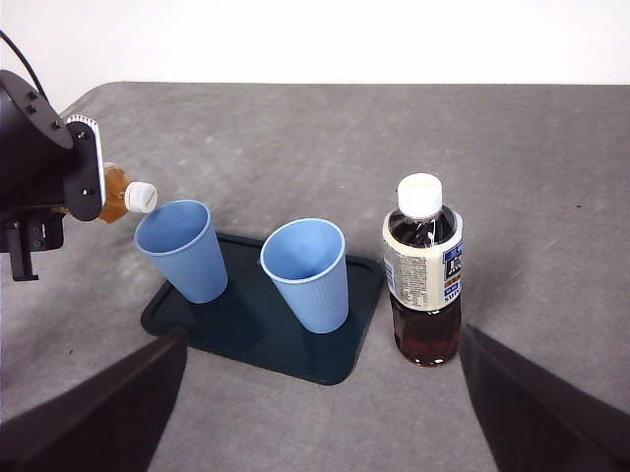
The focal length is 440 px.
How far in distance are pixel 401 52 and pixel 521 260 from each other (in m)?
0.433

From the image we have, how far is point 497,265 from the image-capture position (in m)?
0.499

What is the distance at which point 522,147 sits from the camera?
24.57 inches

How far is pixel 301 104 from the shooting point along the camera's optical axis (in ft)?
2.624

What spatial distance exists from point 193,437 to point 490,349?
0.395 meters

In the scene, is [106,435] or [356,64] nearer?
[106,435]

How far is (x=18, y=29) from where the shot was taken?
93.8 centimetres

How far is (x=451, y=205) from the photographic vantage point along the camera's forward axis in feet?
1.879

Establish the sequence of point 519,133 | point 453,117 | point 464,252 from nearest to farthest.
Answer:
point 464,252
point 519,133
point 453,117

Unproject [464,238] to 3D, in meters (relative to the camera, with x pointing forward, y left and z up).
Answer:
(0.533, -0.169, -0.005)

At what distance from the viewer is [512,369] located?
9.5cm

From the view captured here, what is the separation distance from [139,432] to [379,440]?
340 mm

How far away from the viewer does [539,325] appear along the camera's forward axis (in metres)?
0.441

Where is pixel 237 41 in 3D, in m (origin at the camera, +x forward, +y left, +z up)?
(0.828, 0.158, 0.359)

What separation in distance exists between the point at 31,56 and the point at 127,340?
2.692ft

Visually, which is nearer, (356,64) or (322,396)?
(322,396)

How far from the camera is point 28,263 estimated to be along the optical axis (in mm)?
362

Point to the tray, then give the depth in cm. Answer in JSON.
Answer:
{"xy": [257, 328], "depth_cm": 49.0}
